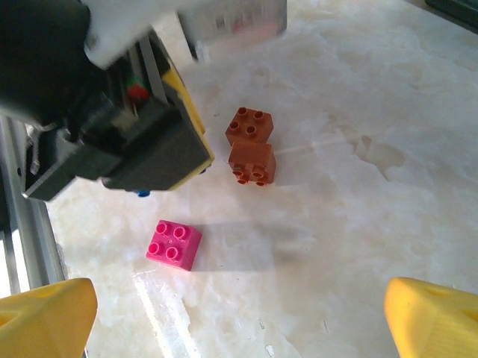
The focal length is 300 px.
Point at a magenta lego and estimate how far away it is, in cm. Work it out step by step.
Position in the image: (173, 243)
Endpoints: (152, 237), (196, 250)
Span in pixels = sqrt((196 - 152)^2 + (250 - 237)^2) = 46 px
Real span: about 3.6 cm
Depth = focal length * real span / span in pixels = 300 * 3.6 / 46 = 23.5 cm
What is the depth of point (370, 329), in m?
0.185
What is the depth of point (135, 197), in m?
0.276
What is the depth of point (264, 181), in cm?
24.0
